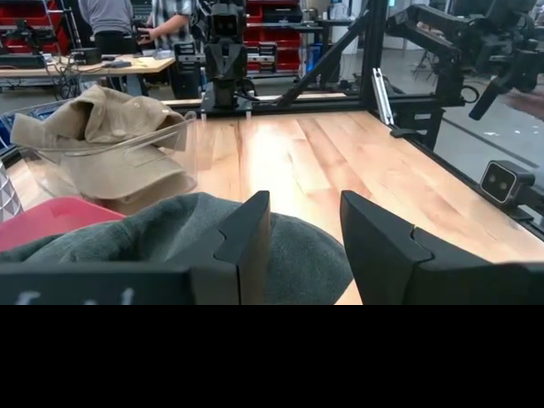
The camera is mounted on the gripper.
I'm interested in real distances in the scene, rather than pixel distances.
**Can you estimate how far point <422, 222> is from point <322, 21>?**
approx. 483.5 centimetres

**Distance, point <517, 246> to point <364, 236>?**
approx. 36.6 centimetres

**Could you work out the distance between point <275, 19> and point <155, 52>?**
approx. 295.7 centimetres

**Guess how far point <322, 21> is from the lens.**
approx. 466.0 centimetres

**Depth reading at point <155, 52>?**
approx. 246.6 centimetres

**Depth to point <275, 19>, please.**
approx. 488.6 centimetres

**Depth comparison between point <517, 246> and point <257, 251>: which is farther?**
point <517, 246>

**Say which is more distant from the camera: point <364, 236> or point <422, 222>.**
point <422, 222>

